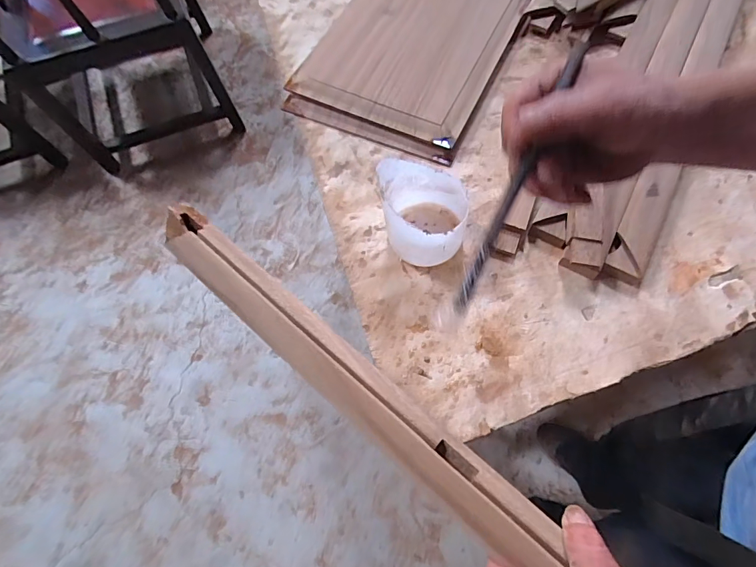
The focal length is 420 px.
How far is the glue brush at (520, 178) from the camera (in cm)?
26.9
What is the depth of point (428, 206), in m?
0.450
